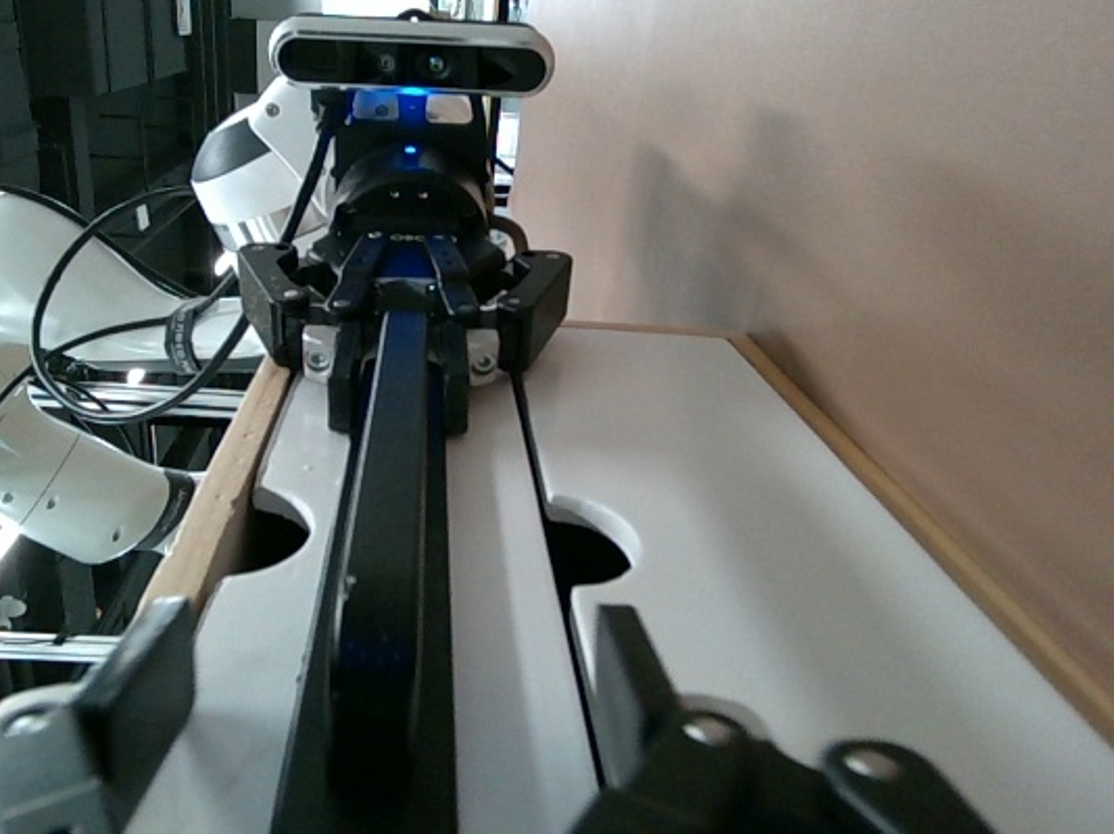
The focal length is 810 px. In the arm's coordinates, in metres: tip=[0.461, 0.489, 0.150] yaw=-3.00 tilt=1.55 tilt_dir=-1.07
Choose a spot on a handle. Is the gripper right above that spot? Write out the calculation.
Handle: at (389, 545)
Going straight down, the gripper lands at: (398, 630)
Gap right in the picture ≈ 0.028 m
Gap up in the picture ≈ -0.007 m (measured in the arm's xy plane; from this camera angle, the point appears above the landing spot)
Picture right, in the arm's axes = (cos(yaw), sin(yaw)) = (cos(-3.00), sin(-3.00)) = (-0.990, -0.141)
Picture up, in the arm's axes = (-sin(yaw), cos(yaw)) = (0.141, -0.990)
Move = gap right · picture right + gap up · picture up = 0.028 · (-0.990, -0.141) + (-0.007) · (0.141, -0.990) = (-0.029, 0.003) m
Target = tip + move = (0.461, 0.489) + (-0.029, 0.003) = (0.432, 0.492) m
Length of the move = √((-0.029)² + 0.003²) = 0.029 m
Lined up (within 0.02 m)? 0.029 ≥ 0.02, so no
